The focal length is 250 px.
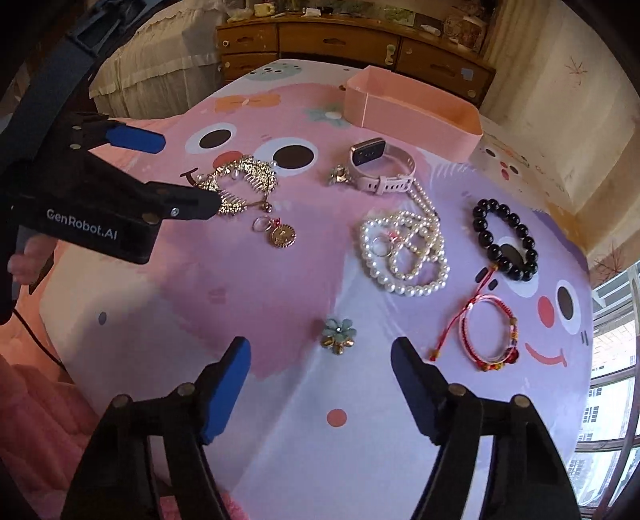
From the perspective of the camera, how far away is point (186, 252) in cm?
18.0

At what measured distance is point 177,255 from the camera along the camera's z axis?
179 millimetres

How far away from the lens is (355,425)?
0.134m

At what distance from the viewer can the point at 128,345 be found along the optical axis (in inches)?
5.76

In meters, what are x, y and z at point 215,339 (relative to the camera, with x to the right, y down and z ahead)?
(-0.073, 0.044, 0.154)

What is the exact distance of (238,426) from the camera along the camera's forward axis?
0.429 feet

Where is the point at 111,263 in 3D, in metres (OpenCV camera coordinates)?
(-0.205, -0.012, 0.175)

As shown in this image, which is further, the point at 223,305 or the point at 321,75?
the point at 321,75

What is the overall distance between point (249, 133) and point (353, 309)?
0.774ft

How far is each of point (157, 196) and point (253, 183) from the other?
0.427 ft

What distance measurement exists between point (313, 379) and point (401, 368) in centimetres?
6.8

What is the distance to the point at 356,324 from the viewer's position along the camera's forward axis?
16.2cm

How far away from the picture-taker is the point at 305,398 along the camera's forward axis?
141 millimetres

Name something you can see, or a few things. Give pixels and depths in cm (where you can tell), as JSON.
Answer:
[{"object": "pearl necklace", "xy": [404, 252]}, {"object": "red cord bracelet", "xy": [486, 336]}, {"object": "blue flower brooch", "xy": [338, 335], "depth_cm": 15.6}, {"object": "black bead bracelet", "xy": [506, 240]}, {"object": "pink watch", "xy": [378, 164], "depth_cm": 22.7}]

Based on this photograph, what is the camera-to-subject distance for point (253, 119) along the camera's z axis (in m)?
0.263

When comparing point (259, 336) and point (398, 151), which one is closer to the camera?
point (259, 336)

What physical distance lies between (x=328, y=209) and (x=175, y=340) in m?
0.160

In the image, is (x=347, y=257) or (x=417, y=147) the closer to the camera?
(x=347, y=257)
